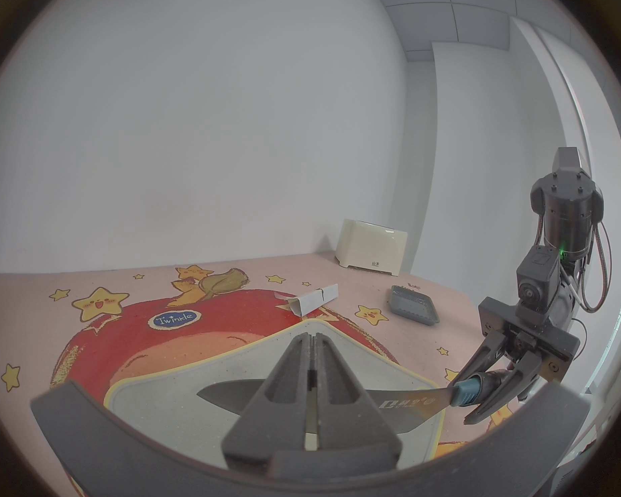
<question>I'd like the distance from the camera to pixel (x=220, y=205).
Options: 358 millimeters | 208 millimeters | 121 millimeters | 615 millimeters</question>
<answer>358 millimeters</answer>
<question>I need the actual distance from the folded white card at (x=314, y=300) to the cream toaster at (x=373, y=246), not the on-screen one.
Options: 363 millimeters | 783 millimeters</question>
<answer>363 millimeters</answer>
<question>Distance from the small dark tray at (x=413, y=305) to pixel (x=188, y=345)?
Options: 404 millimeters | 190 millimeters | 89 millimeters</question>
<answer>404 millimeters</answer>
